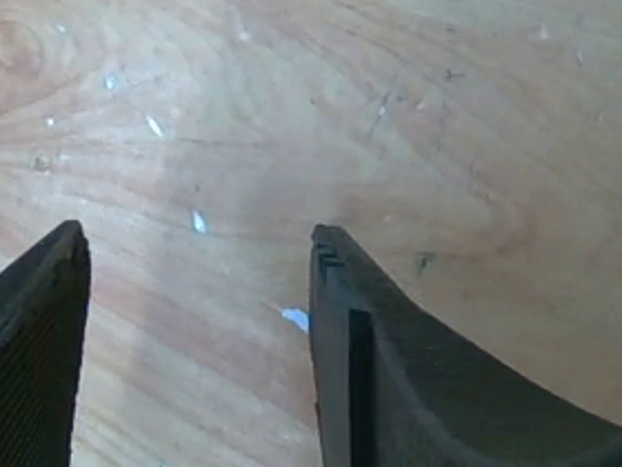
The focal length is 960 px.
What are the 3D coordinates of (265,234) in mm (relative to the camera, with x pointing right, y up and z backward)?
(-9, 0, -177)

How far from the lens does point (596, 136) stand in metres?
0.16

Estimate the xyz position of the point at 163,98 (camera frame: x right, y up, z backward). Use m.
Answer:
(-0.029, 0.026, -0.185)

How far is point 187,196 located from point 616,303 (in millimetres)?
79

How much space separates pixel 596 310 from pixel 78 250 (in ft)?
0.27

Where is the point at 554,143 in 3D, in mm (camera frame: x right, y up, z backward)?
(39, 15, -159)

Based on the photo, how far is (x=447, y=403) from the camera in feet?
0.27

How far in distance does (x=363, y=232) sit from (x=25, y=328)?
0.08 meters

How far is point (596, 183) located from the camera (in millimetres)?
156

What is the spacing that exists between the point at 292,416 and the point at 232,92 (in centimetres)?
6.0

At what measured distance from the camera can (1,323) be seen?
101mm

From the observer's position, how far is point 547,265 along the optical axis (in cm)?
16.0

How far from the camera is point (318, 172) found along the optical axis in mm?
174

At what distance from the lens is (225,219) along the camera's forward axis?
0.18m

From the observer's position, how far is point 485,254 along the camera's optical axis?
0.535 ft

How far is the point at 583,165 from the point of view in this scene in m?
0.16
